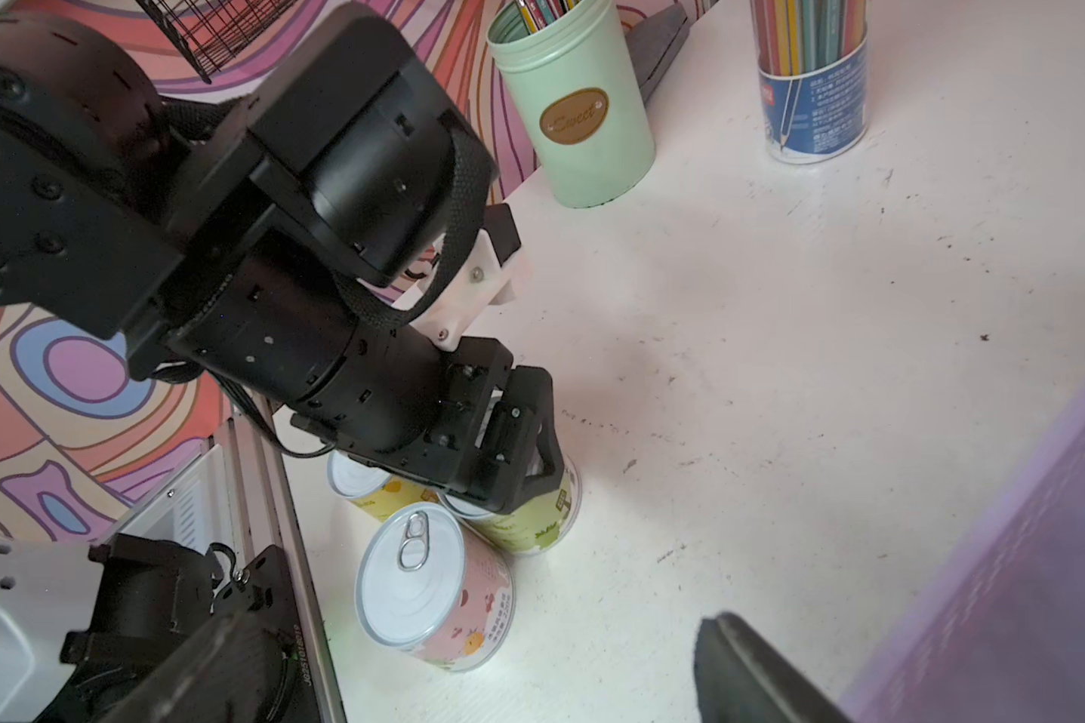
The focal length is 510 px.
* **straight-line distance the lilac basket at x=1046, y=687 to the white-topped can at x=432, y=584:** 258 mm
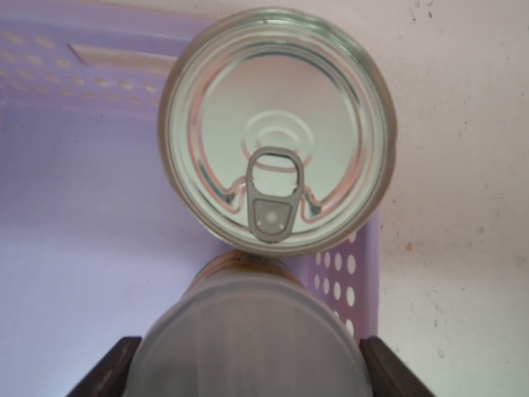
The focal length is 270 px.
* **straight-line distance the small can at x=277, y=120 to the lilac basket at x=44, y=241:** 189 mm
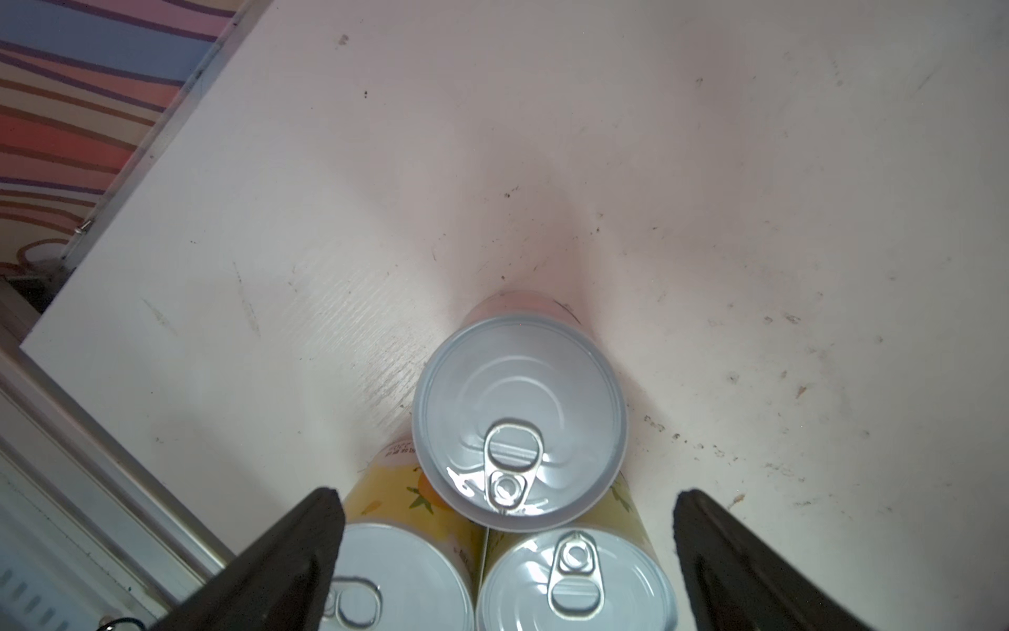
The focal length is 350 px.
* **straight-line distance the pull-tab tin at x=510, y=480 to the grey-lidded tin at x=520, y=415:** 23 mm
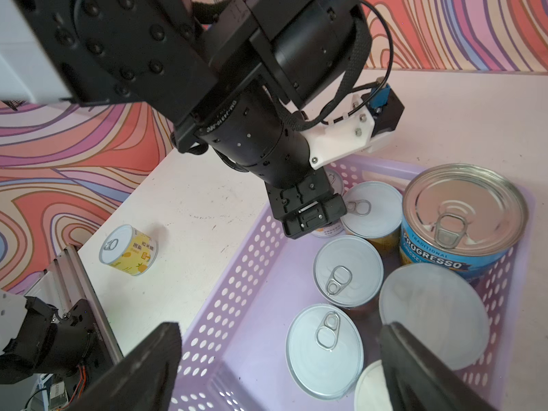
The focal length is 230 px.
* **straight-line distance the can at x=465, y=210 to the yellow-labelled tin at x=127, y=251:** 491 mm
